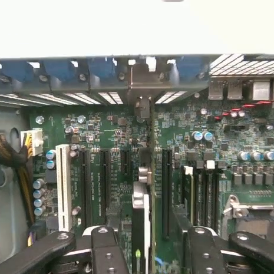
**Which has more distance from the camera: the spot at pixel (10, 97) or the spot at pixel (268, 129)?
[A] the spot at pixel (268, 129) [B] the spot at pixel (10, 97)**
[A] the spot at pixel (268, 129)

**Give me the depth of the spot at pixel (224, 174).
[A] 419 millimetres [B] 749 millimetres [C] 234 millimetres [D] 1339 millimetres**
[C] 234 millimetres

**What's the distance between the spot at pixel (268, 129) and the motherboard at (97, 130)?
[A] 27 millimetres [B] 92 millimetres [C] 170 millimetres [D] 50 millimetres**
[C] 170 millimetres

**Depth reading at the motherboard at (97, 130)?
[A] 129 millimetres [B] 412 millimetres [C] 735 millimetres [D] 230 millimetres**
[D] 230 millimetres

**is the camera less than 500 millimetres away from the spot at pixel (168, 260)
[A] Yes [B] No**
[A] Yes

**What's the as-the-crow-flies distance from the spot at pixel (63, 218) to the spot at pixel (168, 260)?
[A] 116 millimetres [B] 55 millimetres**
[A] 116 millimetres

